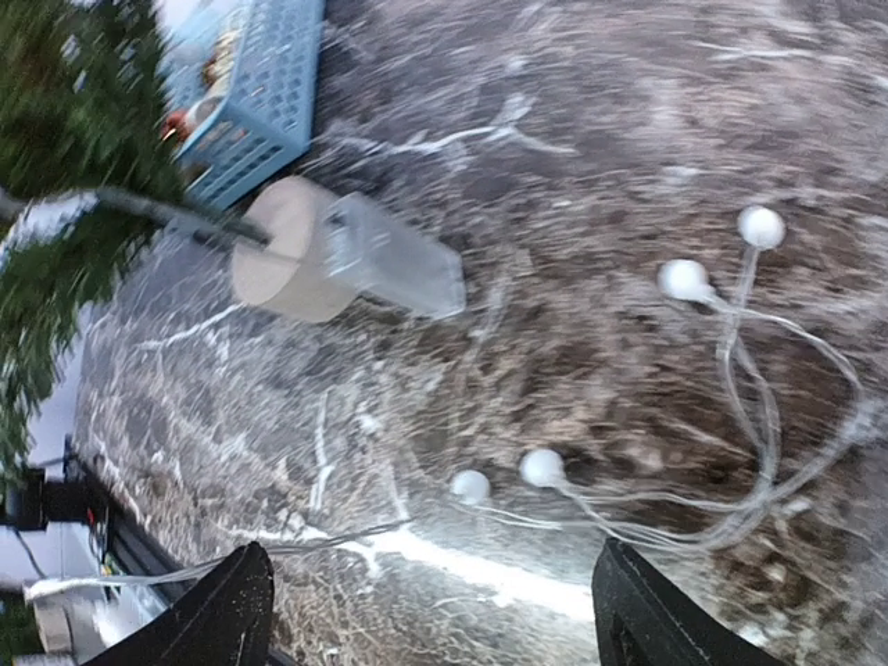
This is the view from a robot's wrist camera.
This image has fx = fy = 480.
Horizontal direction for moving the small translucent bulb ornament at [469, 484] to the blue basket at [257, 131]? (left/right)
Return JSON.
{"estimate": "left"}
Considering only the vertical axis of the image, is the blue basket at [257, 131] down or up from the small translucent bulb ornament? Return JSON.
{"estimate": "up"}
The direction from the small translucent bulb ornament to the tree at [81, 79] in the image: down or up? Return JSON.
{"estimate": "up"}
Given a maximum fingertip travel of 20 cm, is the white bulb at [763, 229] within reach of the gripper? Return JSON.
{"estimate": true}
